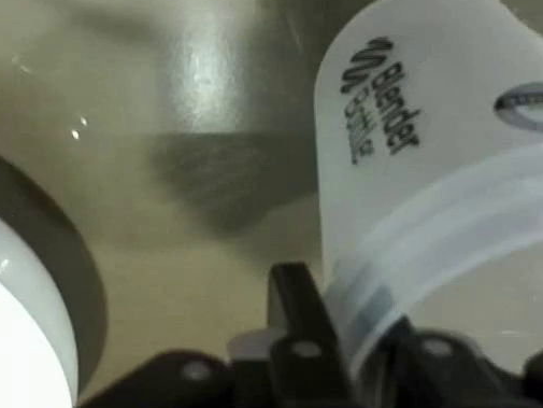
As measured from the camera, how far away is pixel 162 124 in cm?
28.7

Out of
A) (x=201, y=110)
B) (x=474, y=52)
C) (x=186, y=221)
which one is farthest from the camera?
(x=186, y=221)

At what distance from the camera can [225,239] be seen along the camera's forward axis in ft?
1.02

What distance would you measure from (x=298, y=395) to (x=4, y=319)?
166 millimetres

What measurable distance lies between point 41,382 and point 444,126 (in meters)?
0.17

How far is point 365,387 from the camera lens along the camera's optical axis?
0.15m

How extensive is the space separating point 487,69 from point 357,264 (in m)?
0.06

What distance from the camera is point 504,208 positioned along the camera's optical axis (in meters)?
0.14

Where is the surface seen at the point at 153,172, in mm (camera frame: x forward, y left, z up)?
(296, 45, 12)

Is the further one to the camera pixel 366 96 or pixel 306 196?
pixel 306 196

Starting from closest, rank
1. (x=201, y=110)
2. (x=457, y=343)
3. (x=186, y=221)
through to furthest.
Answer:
(x=457, y=343) < (x=201, y=110) < (x=186, y=221)

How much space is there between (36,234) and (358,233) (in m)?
0.19

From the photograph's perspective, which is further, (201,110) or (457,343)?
(201,110)

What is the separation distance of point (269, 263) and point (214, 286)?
2.5 cm

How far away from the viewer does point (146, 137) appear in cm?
28.9

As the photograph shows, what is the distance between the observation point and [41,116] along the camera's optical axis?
284 mm

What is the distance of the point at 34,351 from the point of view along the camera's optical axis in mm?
256

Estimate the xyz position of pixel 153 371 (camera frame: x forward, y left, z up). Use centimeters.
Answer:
(11.8, 1.8, -2.6)

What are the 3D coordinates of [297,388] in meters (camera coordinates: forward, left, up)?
(0.116, -0.004, -0.027)

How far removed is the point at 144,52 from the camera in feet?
0.90

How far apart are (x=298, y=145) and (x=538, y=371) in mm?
176

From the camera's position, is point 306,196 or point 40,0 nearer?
point 40,0

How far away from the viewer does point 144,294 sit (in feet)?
1.06
